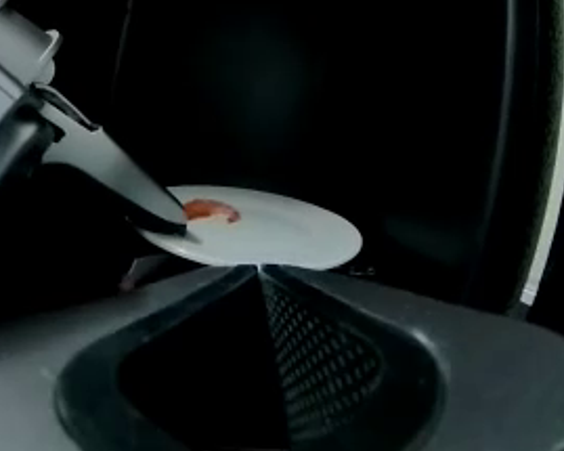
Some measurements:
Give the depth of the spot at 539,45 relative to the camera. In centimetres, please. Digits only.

8.9

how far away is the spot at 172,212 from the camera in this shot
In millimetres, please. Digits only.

157

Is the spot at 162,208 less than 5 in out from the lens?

No

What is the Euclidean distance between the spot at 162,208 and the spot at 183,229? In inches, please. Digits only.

0.7

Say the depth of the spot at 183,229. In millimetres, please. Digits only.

164

